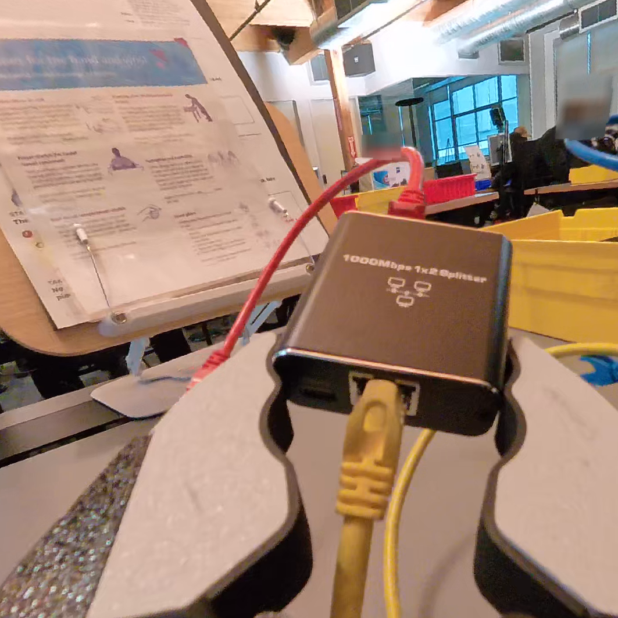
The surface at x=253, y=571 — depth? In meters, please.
0.064m
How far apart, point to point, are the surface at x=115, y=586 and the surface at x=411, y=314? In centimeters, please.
7.8cm
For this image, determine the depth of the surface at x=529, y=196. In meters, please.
3.551m
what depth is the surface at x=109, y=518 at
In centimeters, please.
7.6cm
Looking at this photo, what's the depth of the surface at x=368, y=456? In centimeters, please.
9.3cm
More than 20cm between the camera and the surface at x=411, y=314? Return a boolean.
false
